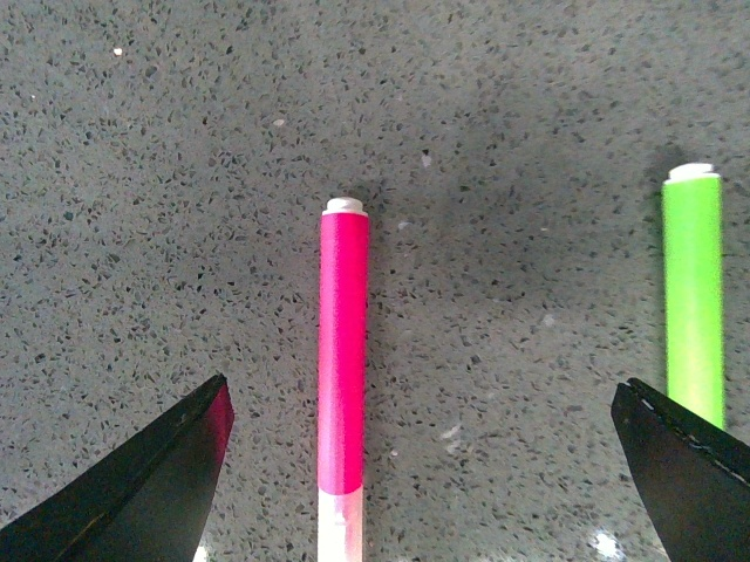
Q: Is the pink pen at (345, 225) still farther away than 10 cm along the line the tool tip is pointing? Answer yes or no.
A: No
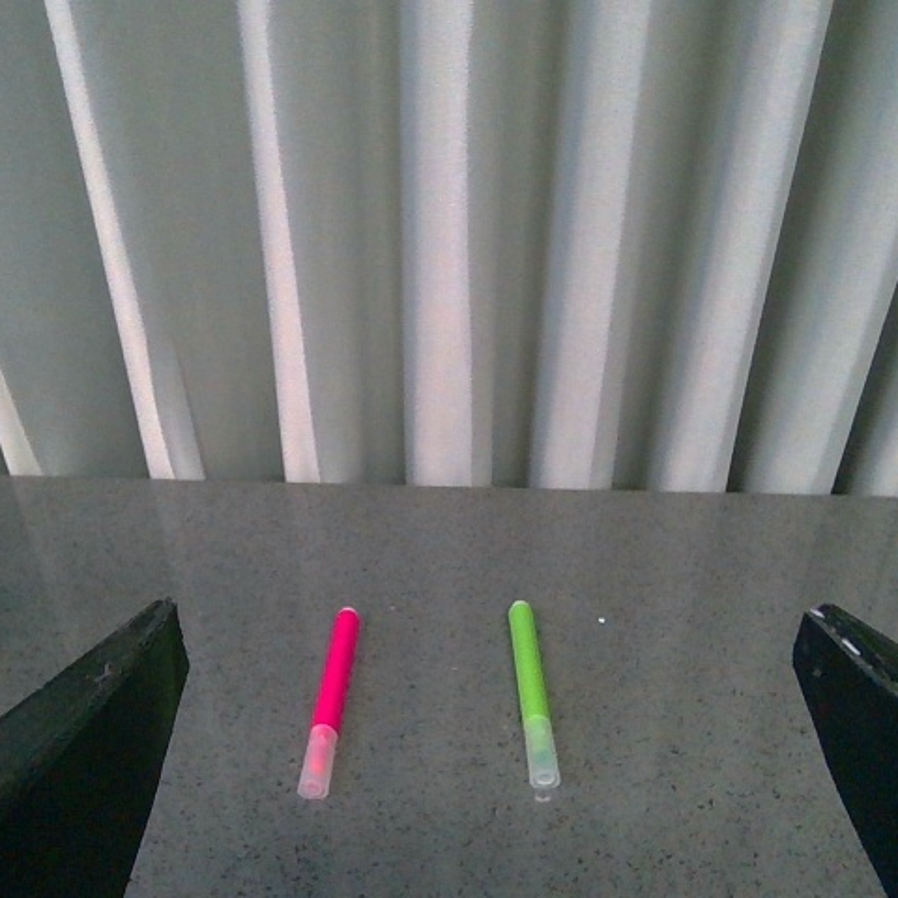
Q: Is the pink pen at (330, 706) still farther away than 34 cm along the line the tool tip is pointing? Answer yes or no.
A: No
